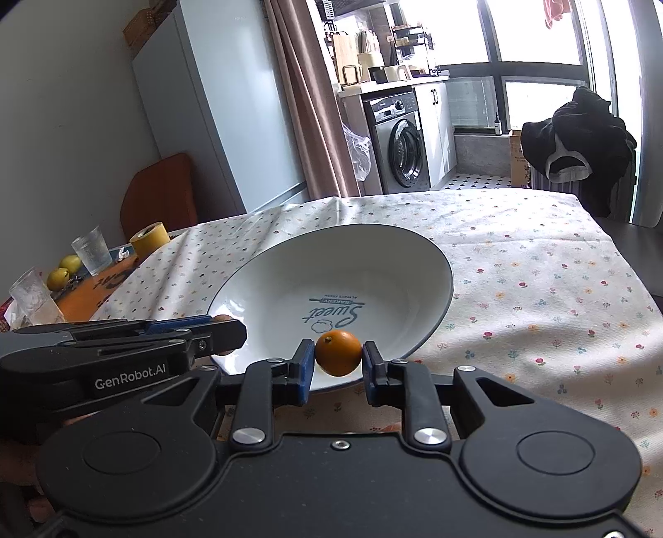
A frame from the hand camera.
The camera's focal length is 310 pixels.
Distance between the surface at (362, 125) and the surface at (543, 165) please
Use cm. 94.5
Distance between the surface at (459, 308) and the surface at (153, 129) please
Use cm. 146.7
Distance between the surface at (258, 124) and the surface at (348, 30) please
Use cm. 184.9
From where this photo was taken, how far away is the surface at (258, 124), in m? 1.029
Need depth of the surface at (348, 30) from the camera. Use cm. 203.0
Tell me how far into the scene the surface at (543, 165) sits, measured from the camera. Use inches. 35.0
